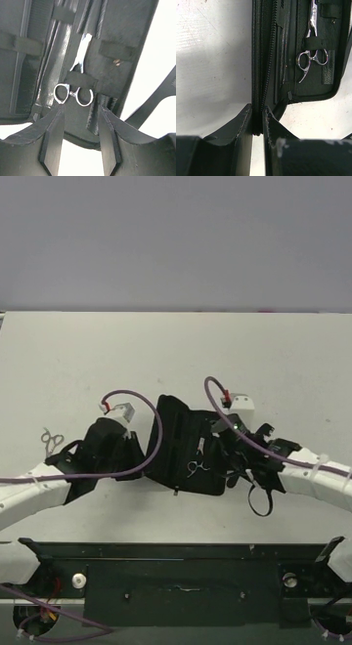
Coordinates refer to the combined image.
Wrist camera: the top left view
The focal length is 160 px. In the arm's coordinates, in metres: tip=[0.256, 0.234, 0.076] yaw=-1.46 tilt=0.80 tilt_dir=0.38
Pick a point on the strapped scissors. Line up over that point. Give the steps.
Strapped scissors: at (82, 52)
Spot straight below the gripper: (94, 96)
Gap right in the picture ≈ -0.018 m
Gap up in the picture ≈ 0.058 m
Picture right, in the arm's axes = (cos(yaw), sin(yaw)) = (cos(-1.46), sin(-1.46)) = (0.111, -0.994)
Picture up, in the arm's axes = (-sin(yaw), cos(yaw)) = (0.994, 0.111)
Move = gap right · picture right + gap up · picture up = -0.018 · (0.111, -0.994) + 0.058 · (0.994, 0.111) = (0.056, 0.024) m
New position = tip + move = (0.256, 0.234) + (0.056, 0.024) = (0.312, 0.258) m
Length of the move = √(0.056² + 0.024²) = 0.061 m
Lined up before moving (within 0.02 m)? 0.061 ≥ 0.02, so no
